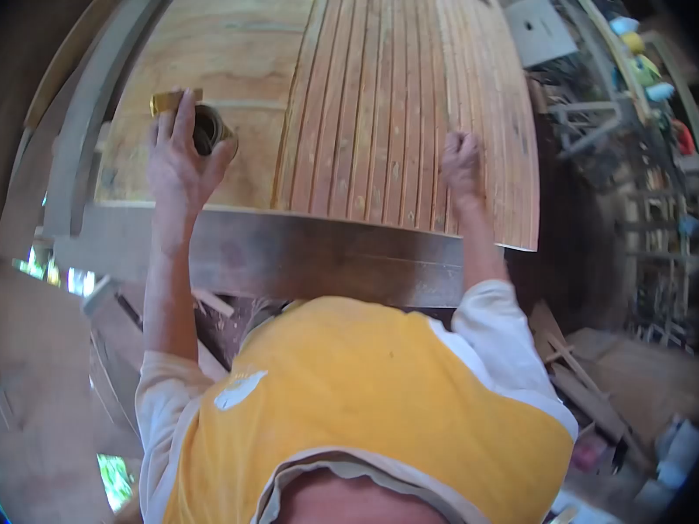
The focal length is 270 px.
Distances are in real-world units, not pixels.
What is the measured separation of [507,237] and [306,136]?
0.468m

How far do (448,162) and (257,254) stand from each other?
0.394 m

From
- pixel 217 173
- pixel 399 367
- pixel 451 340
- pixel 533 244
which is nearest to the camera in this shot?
pixel 399 367

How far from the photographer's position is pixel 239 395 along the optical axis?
21.9 cm

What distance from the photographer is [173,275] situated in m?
0.275

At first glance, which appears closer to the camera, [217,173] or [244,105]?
[217,173]

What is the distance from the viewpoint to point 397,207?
0.469m

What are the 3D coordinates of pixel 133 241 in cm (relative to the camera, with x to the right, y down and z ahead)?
(-48.2, -4.6, 45.9)

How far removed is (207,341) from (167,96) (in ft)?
4.073

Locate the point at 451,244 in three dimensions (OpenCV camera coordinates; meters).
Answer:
(0.236, -0.040, 0.590)

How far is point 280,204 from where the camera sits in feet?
1.400

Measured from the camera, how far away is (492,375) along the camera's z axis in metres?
0.205

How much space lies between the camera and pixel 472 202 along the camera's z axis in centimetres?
42.9

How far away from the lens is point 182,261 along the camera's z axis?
28.7 cm

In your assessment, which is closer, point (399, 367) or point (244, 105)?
point (399, 367)

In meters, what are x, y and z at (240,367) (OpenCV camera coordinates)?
(-0.123, 0.121, 0.272)

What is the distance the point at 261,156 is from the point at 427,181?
0.302m

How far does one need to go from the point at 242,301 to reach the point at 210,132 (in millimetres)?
1113

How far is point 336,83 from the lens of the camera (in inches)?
16.87

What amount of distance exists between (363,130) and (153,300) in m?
0.435

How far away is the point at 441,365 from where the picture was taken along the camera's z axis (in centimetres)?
21.9

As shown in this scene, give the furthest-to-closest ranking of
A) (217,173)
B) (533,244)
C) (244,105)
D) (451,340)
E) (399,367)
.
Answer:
(533,244)
(244,105)
(217,173)
(451,340)
(399,367)

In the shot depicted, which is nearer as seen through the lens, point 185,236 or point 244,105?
point 185,236
